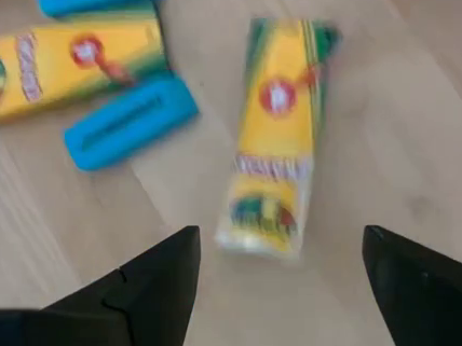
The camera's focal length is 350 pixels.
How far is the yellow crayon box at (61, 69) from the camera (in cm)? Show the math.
Real span ≈ 3.6 cm
Edge pixels: (49, 24), (69, 99)
Span in pixels = sqrt((69 - 49)^2 + (99 - 24)^2) = 78 px
Distance = focal length * real span / span in pixels = 350 * 3.6 / 78 = 16.2 cm
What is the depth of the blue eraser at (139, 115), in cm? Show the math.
Real span ≈ 5.8 cm
Edge pixels: (72, 156), (187, 88)
Span in pixels = sqrt((187 - 72)^2 + (156 - 88)^2) = 134 px
Distance = focal length * real span / span in pixels = 350 * 5.8 / 134 = 15.1 cm
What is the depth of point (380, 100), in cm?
15.5
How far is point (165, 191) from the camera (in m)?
0.158
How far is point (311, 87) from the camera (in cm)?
13.7
